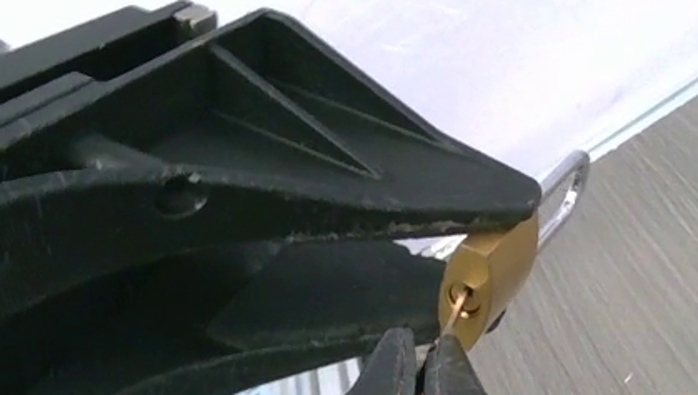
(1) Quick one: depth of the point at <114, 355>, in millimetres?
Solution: Close to 159 mm.
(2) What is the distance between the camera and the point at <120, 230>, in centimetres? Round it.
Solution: Roughly 13 cm from the viewpoint.
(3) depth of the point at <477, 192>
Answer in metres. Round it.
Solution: Depth: 0.16 m.
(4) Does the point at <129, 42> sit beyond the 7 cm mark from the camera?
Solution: yes
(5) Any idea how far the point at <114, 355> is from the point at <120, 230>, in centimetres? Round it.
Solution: The distance is about 4 cm.
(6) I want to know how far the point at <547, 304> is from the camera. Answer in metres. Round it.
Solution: The camera is 0.52 m from the point at <547, 304>.
